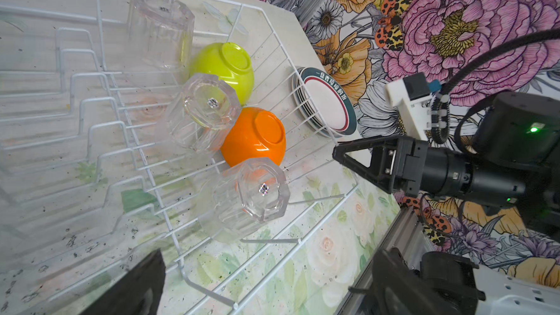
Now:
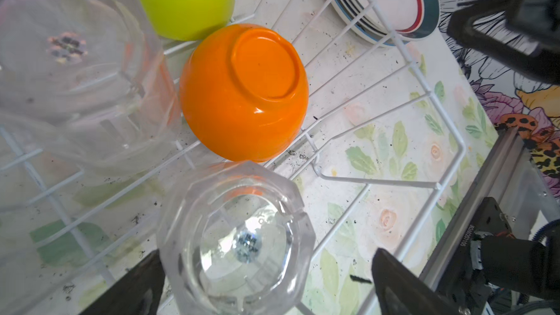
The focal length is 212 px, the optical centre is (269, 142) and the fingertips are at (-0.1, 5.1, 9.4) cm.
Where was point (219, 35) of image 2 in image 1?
[249, 110]
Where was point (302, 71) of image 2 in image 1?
[284, 134]
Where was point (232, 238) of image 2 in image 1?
[259, 185]
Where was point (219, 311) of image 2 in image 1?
[255, 206]
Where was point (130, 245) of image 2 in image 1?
[172, 215]
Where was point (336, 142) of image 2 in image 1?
[297, 185]
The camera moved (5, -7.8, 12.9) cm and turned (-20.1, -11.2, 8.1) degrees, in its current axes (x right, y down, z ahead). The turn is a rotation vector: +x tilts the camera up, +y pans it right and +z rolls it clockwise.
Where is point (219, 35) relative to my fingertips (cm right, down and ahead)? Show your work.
Match in image 1: (249, 110)
Lens distortion: small
Corrected for the turn = (249, 110) rotated by (20.1, 11.2, -8.1) degrees = (280, 27)
Shift in x = 280 - 219 = 61 px
Pixels from centre = 280 - 269 = 11 px
Depth = (focal length × move right - pixels from centre × move ahead) / shift = (212 × 5 - 11 × 12.9) / 61 = (1060 - 141.9) / 61 = 918.1 / 61 = 15.1 cm
Right of the camera ≈ -3.5 cm
Down from the camera ≈ -7.0 cm
Offset = (right, down, depth) - fingertips = (-3.5, -7.0, 15.1) - (-0.1, 5.1, 9.4) = (-3.4, -12.1, 5.7) cm
Would the fingertips close on that exact spot? no
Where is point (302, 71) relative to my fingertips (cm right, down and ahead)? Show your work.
Match in image 1: (284, 134)
Lens distortion: small, but non-square pixels can throw off triangulation
Depth by eye ≈ 16.8 cm
Right of the camera ≈ 2.6 cm
Down from the camera ≈ -5.2 cm
Offset = (right, down, depth) - fingertips = (2.6, -5.2, 16.8) - (-0.1, 5.1, 9.4) = (2.7, -10.3, 7.4) cm
Would the fingertips close on that exact spot? no
